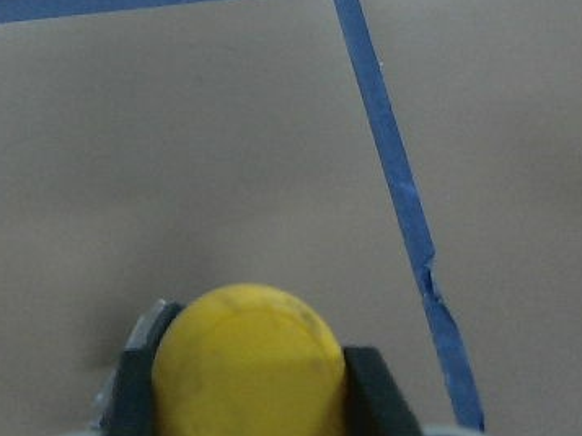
Seen from the hand camera, aiming at the yellow button near x=248, y=369 calls for a shift up.
